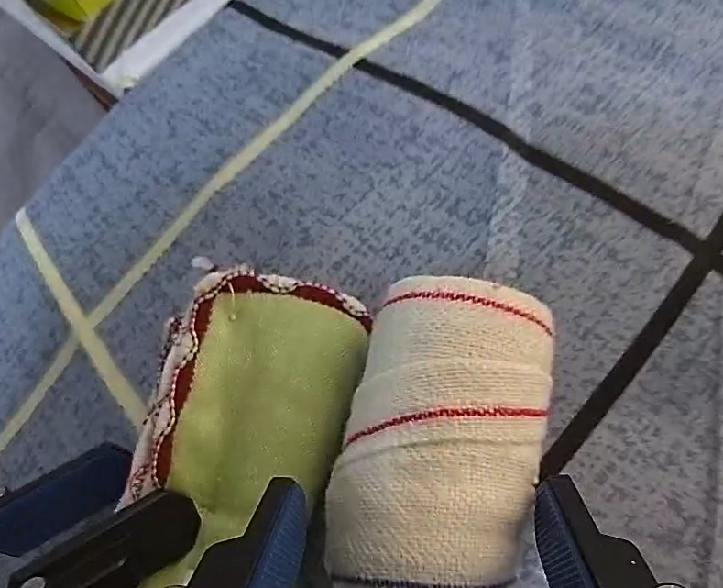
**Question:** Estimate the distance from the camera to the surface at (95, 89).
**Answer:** I'd say 92.5 cm.

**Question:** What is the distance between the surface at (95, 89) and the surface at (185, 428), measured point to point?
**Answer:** Approximately 100.1 cm.

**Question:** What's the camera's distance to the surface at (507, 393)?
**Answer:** Maybe 11.3 cm.

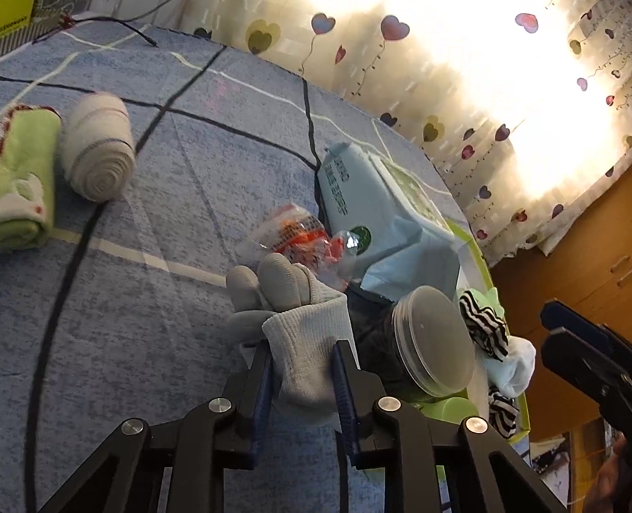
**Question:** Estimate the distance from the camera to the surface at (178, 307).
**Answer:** I'd say 13.9 cm.

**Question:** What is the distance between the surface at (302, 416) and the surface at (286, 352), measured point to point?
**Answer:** Approximately 3.1 cm.

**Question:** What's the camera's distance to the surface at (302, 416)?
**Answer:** Maybe 10.9 cm.

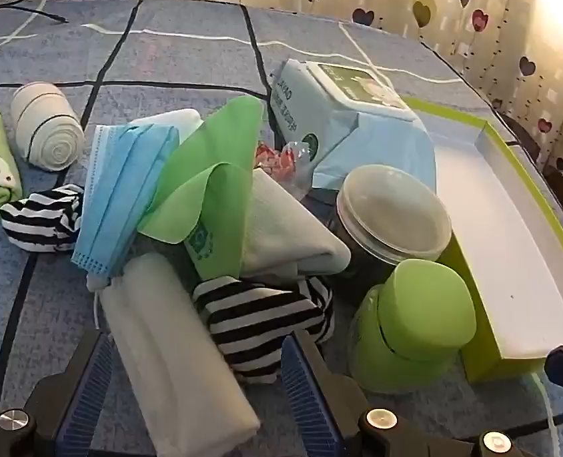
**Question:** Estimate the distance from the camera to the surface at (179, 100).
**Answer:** I'd say 35.0 cm.

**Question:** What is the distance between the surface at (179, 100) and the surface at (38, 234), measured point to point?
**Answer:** Approximately 19.8 cm.

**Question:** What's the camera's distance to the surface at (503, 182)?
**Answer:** Maybe 39.6 cm.

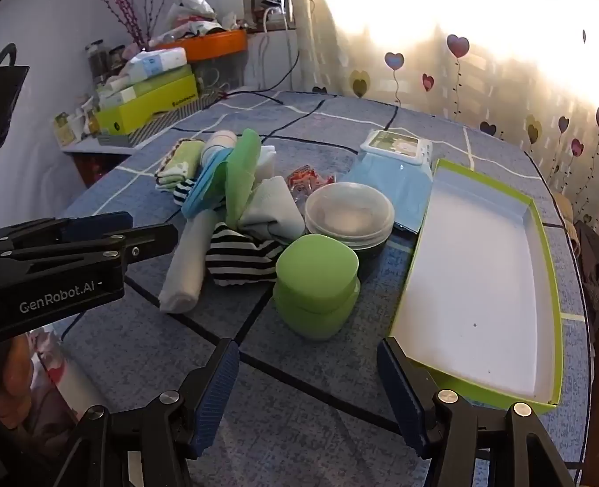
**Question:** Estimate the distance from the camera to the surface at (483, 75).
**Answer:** I'd say 45.3 cm.

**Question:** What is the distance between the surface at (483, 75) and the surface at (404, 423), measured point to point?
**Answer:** Approximately 73.8 cm.

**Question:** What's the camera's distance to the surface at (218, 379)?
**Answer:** Maybe 8.4 cm.

